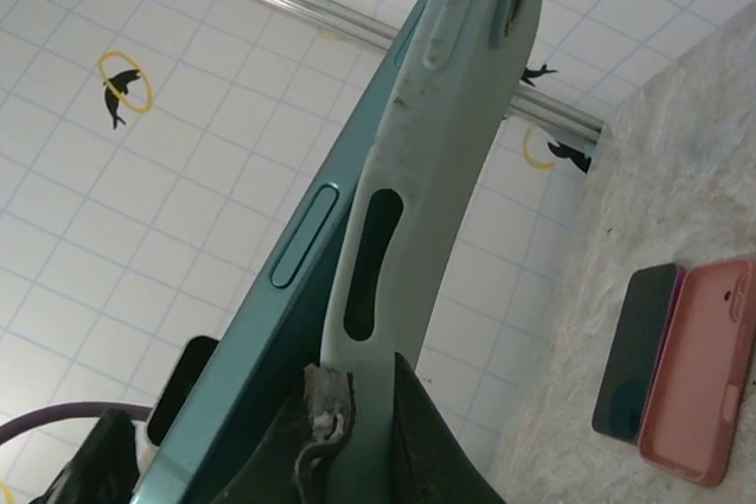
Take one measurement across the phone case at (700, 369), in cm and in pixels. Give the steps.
True span ≈ 15.2 cm
Edges: (677, 475), (725, 261)
Span in pixels = √((725 - 677)² + (475 - 261)²) = 219 px
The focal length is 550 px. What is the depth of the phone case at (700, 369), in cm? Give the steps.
Distance = focal length × true span / span in pixels = 550 × 15.2 / 219 = 38.2 cm
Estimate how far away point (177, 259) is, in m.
0.740
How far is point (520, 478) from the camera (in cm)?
55.5
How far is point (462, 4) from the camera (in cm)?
9.4
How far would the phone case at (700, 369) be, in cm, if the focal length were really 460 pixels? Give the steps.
Distance = focal length × true span / span in pixels = 460 × 15.2 / 219 = 31.9 cm
